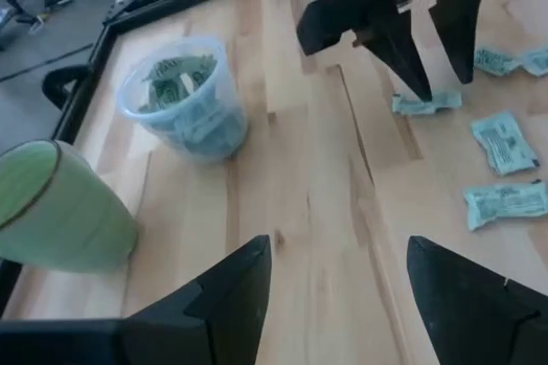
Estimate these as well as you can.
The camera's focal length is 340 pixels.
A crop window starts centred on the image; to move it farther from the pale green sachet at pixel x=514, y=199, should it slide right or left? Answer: Left.
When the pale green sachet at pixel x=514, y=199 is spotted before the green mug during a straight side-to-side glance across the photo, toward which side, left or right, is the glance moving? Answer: Left.
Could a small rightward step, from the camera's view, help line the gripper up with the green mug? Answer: No.
